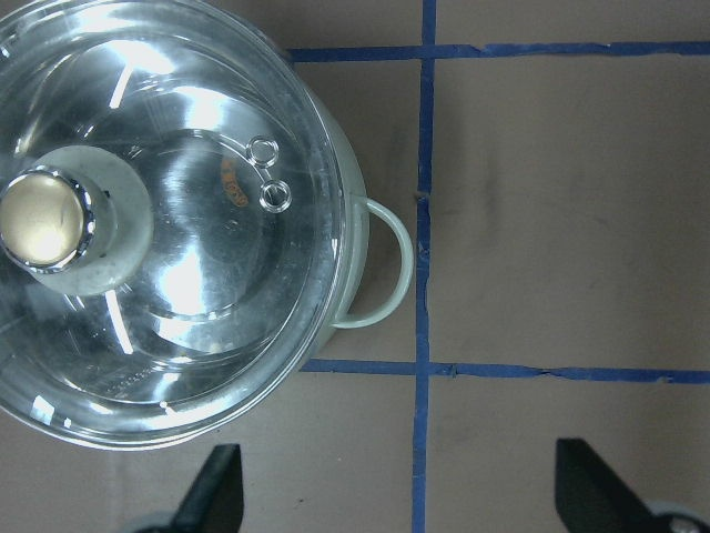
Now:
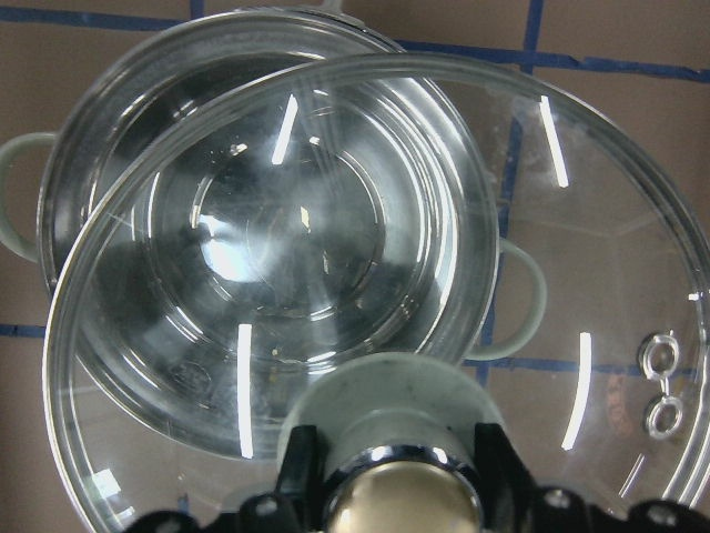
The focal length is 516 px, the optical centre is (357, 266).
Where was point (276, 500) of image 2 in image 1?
on the gripper
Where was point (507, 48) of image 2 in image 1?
[406, 44]
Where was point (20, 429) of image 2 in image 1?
out of view
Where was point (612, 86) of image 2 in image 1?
[519, 69]
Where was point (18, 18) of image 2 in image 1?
out of view
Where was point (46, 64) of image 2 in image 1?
out of view
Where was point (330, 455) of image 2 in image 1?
moved
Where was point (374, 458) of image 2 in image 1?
moved
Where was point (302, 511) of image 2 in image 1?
on the gripper
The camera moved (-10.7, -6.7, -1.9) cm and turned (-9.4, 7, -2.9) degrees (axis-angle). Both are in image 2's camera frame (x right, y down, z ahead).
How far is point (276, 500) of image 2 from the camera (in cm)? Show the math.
Same point in image 1: it moves with the camera, so can't triangulate
Estimated depth ≈ 11.1 cm
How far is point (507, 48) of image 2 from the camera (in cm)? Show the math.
Same point in image 1: (406, 44)
Lens distortion: small
Without the rotation = (406, 44) rotated by (9.4, -7, 2.9) degrees = (359, -62)
Parallax in x = 359 - 507 = -148 px
Pixels from centre = 359 - 357 = 2 px
Depth = (focal length · move right - pixels from centre · move ahead) / parallax = (516 · (-10.7) - 2 · (-1.9)) / (-148) = (-5521.2 - (-3.8)) / (-148) = -5517.4 / (-148) = 37.3 cm
